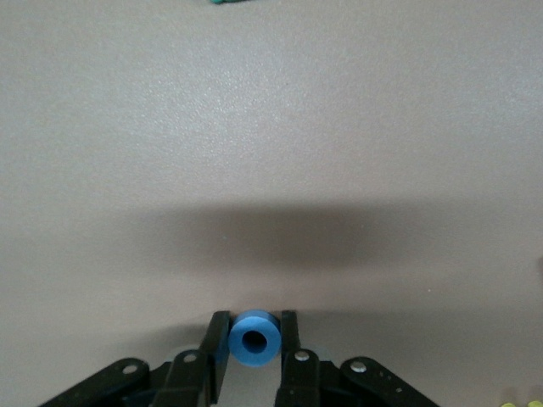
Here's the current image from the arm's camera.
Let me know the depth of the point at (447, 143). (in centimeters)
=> 15 centimetres from the camera.
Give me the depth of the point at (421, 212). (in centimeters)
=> 15 centimetres from the camera.
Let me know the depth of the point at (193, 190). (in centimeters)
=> 15 centimetres, roughly.
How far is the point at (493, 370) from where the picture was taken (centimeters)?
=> Looks like 16 centimetres.
